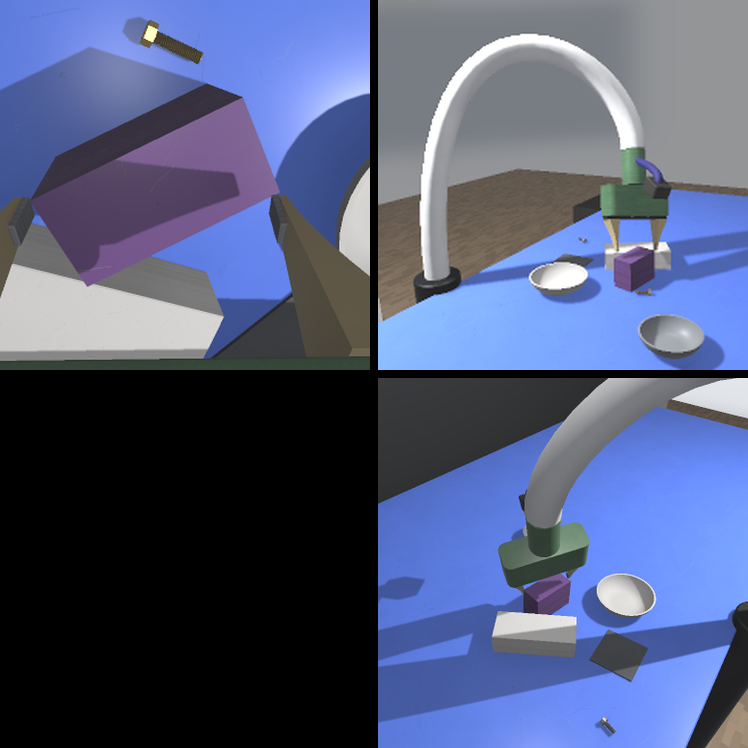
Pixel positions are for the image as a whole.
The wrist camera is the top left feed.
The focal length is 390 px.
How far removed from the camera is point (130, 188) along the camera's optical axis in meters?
0.130

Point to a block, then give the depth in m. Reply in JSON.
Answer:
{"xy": [153, 181], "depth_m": 0.131}

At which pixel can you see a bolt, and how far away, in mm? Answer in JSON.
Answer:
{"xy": [169, 43], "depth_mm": 163}

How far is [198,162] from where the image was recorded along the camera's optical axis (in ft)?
0.430

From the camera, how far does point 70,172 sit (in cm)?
13.7

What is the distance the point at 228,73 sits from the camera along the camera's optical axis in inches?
7.01

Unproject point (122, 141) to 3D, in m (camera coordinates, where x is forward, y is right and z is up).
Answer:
(0.145, -0.024, 0.016)

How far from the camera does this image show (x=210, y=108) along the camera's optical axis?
13.1 cm

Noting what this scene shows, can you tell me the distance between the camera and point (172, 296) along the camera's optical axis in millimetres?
175

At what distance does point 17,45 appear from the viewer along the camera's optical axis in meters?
0.160

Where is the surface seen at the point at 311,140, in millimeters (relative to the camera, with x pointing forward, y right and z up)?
(196, 64, 23)

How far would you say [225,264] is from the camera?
0.212 metres
